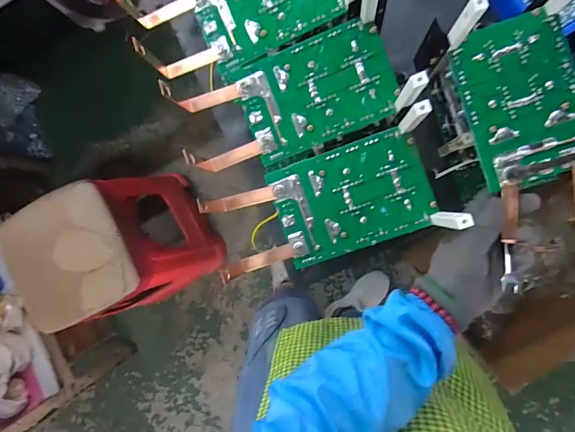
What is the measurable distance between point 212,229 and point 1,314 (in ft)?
2.164

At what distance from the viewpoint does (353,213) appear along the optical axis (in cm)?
40.3

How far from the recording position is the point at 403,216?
15.56 inches

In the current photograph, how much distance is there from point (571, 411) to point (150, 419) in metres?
1.445

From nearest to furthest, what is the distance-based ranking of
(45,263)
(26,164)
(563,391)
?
(45,263), (563,391), (26,164)

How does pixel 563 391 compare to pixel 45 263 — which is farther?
pixel 563 391

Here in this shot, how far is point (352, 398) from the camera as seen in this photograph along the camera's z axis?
0.328 metres

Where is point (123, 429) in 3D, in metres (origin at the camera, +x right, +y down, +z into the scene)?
(-0.624, 0.809, 1.397)

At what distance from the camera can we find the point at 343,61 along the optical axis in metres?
0.399

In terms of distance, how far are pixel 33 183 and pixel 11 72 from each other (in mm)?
374

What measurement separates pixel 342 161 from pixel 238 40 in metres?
0.179

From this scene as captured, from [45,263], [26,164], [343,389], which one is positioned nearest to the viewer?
[343,389]

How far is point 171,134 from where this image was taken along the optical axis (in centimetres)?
128.0

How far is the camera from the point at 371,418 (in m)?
0.326

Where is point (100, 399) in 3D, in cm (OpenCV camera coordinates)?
(-71.1, 69.6, 139.8)

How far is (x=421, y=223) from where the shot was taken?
394mm

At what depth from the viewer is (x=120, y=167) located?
135.0 cm

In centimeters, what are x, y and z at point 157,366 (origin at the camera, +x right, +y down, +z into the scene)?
(-48.4, 55.9, 137.0)

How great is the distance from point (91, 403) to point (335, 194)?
1.473m

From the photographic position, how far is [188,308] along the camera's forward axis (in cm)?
134.1

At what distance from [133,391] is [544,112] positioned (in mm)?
1520

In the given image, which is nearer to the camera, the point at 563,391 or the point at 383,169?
the point at 383,169

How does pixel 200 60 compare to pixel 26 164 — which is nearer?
pixel 200 60
